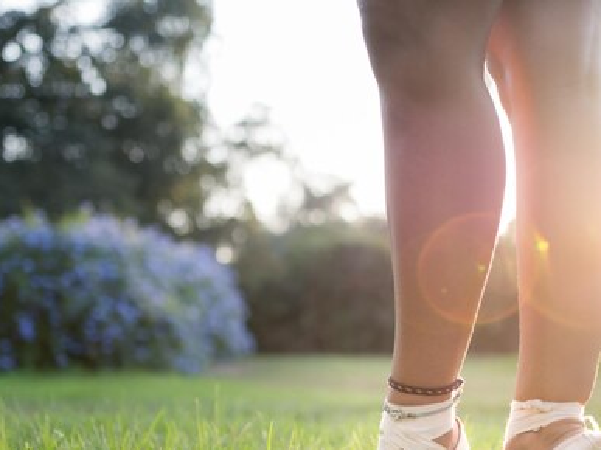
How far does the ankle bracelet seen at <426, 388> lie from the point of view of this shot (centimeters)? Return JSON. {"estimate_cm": 121}
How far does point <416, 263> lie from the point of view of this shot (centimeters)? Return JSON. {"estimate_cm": 118}
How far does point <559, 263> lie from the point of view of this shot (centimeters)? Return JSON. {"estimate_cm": 123}
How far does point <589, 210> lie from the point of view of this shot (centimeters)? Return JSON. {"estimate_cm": 123}
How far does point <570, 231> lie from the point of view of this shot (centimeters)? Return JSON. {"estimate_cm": 123}
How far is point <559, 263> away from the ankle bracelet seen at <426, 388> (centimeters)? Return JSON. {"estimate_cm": 19}
